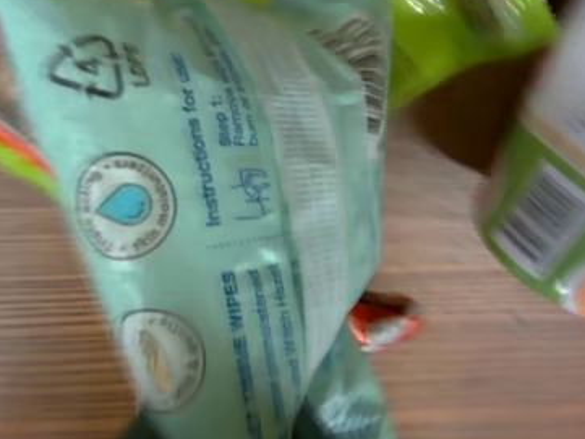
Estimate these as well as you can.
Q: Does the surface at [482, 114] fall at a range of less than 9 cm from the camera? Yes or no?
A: no
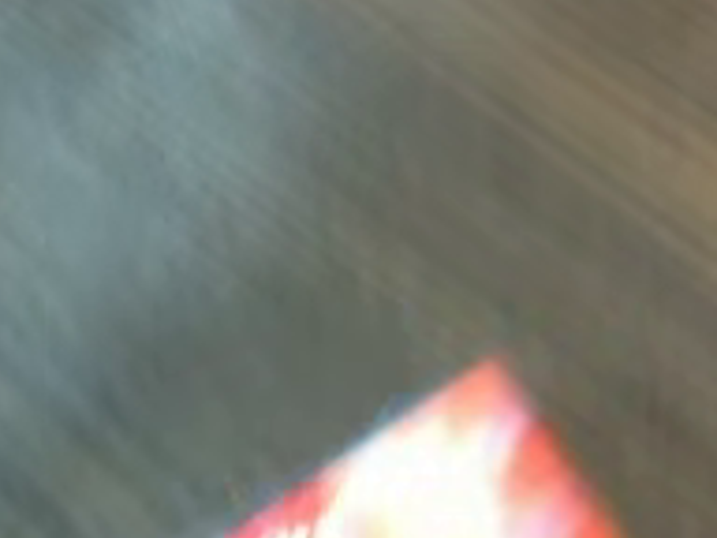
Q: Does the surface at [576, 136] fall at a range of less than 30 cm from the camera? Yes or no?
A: yes
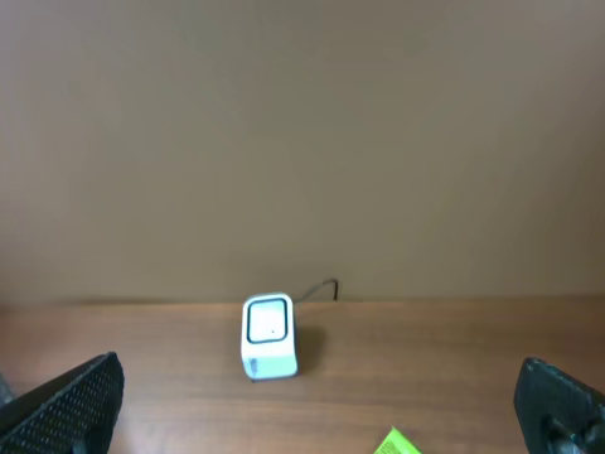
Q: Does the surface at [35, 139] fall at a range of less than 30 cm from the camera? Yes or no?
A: no
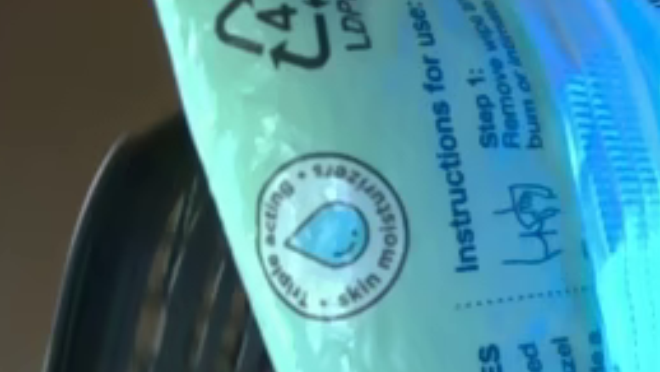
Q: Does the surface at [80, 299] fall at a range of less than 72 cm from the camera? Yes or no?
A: yes
